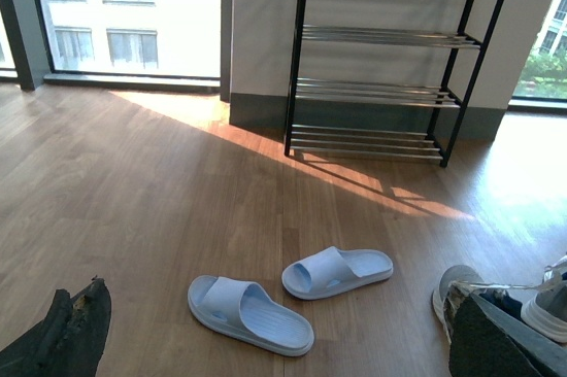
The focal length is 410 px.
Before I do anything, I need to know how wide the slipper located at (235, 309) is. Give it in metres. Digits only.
0.103
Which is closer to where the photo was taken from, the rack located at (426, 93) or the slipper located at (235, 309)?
slipper
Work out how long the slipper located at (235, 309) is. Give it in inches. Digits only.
9.6
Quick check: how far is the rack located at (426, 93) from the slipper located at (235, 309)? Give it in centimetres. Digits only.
109.5
